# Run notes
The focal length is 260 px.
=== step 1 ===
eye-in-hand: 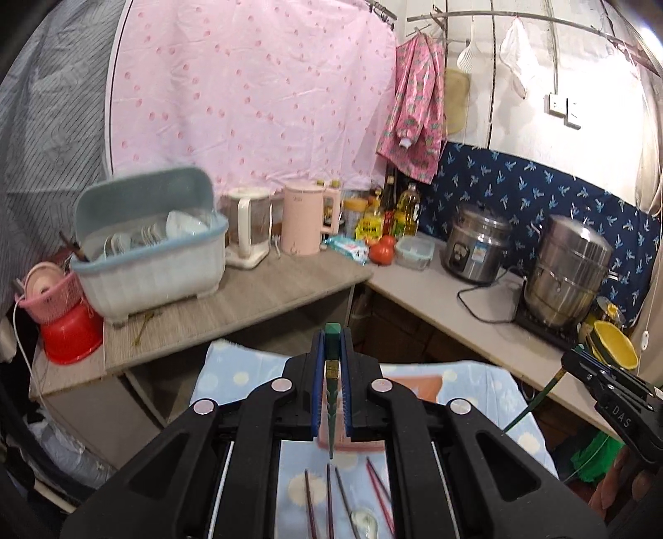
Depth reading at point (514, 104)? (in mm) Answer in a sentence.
Point (514, 104) lies at roughly 780 mm from the camera.
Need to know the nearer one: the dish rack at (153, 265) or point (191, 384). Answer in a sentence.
The nearer to the camera, of the dish rack at (153, 265) and point (191, 384), is the dish rack at (153, 265).
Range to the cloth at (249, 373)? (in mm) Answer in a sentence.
The range from the camera to the cloth at (249, 373) is 468 mm.
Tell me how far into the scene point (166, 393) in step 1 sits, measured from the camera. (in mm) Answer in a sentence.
Point (166, 393) in step 1 sits 645 mm from the camera.
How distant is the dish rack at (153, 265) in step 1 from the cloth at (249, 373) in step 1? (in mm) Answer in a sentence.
In the real scene, the cloth at (249, 373) in step 1 and the dish rack at (153, 265) in step 1 are separated by 309 mm, point to point.
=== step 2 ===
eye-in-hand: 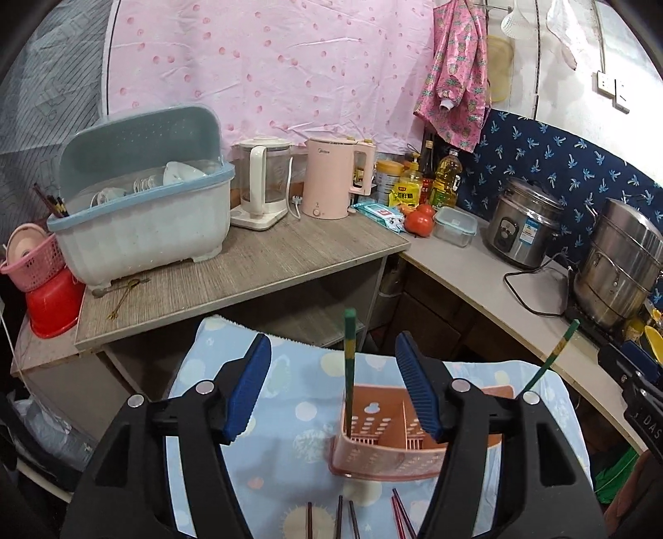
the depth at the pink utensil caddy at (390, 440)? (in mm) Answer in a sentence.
In this image, the depth of the pink utensil caddy at (390, 440) is roughly 237 mm.
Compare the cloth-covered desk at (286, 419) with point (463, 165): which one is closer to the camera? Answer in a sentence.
The cloth-covered desk at (286, 419) and point (463, 165) differ in depth, and the closer of them is the cloth-covered desk at (286, 419).
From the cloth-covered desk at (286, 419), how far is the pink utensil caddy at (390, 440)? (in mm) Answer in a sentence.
Measured point to point, the cloth-covered desk at (286, 419) and the pink utensil caddy at (390, 440) are 146 mm apart.
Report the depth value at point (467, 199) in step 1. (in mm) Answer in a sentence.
The range from the camera to point (467, 199) in step 1 is 1060 mm.
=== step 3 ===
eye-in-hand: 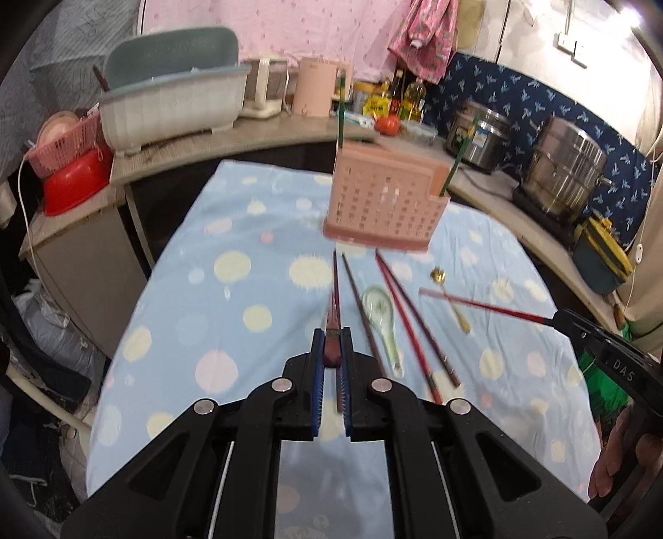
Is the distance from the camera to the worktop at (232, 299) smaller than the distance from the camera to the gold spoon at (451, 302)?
yes
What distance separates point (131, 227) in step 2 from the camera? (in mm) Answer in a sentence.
The distance from the camera to point (131, 227) in step 2 comes out to 341 mm.
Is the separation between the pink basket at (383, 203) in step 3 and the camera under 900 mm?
yes
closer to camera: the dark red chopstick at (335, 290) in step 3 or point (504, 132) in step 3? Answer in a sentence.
From the camera's viewpoint, the closer of the dark red chopstick at (335, 290) in step 3 and point (504, 132) in step 3 is the dark red chopstick at (335, 290) in step 3.
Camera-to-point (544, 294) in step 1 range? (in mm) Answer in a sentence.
The distance from the camera to point (544, 294) in step 1 comes out to 585 mm.
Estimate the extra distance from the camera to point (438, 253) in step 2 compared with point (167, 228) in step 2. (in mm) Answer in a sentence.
The additional distance from the camera to point (438, 253) in step 2, beyond point (167, 228) in step 2, is 308 mm.
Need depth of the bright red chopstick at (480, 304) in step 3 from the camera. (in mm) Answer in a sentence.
Judging by eye, the bright red chopstick at (480, 304) in step 3 is 357 mm from the camera.
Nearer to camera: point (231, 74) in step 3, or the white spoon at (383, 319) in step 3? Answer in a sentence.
Of point (231, 74) in step 3 and the white spoon at (383, 319) in step 3, the shallower in depth is the white spoon at (383, 319) in step 3.
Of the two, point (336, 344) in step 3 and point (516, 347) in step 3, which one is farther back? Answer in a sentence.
Of point (336, 344) in step 3 and point (516, 347) in step 3, the one with the larger depth is point (516, 347) in step 3.
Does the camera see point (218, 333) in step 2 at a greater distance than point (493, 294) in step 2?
no
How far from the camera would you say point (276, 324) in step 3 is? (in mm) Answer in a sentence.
Seen from the camera, point (276, 324) in step 3 lies at a depth of 286 mm.
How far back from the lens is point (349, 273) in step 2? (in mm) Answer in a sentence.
The range from the camera to point (349, 273) in step 2 is 870 mm.
